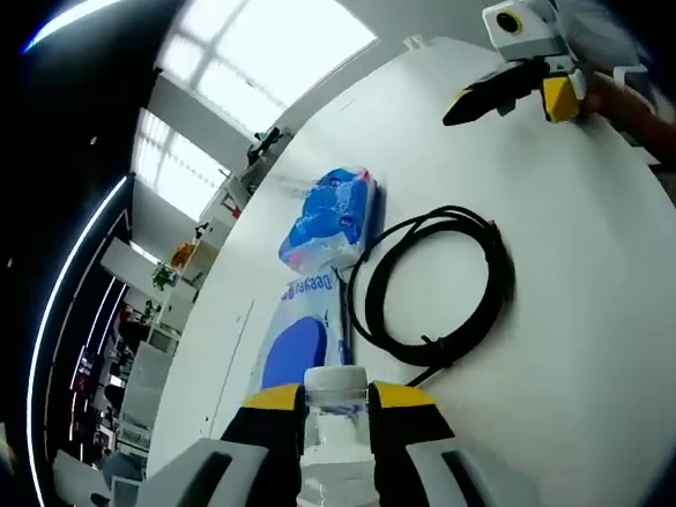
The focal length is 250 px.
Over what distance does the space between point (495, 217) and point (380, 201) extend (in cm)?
15.9

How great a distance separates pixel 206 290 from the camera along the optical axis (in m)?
0.786

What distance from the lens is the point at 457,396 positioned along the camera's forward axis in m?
0.123

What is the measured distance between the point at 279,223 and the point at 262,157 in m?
1.851

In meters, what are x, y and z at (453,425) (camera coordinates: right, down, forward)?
(0.072, 0.106, 0.112)

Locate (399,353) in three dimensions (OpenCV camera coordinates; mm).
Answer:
(43, 70, 157)

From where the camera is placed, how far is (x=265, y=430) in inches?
2.54

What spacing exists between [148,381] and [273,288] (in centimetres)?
129.5

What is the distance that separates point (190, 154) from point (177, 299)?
2.039 m

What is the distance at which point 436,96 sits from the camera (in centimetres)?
38.7

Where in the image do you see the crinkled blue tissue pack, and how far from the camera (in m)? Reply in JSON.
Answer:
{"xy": [329, 215], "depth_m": 0.261}

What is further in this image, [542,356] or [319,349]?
[319,349]

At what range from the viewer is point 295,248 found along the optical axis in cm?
28.7

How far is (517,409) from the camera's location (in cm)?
9.0

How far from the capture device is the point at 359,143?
1.616 ft

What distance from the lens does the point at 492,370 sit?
0.383 ft

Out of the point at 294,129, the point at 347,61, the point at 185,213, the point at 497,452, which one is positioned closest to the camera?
the point at 497,452

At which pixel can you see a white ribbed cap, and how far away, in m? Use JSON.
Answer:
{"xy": [334, 384], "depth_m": 0.100}

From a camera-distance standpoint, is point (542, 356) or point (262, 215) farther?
point (262, 215)

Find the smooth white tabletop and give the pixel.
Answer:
(577, 325)
